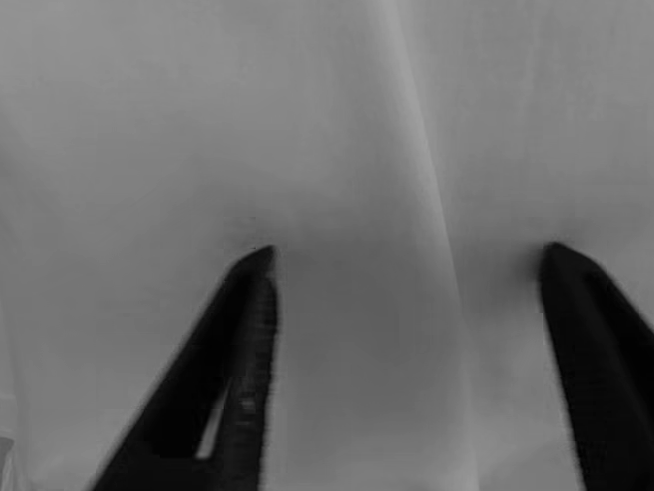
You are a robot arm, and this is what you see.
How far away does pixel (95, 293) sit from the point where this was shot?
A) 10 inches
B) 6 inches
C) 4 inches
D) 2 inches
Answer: B
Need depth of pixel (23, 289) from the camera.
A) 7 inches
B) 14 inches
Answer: A
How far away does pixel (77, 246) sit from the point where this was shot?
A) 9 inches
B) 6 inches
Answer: B
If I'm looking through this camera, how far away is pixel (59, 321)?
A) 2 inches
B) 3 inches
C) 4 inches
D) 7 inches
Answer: D
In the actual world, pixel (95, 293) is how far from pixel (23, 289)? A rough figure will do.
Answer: 1 inch
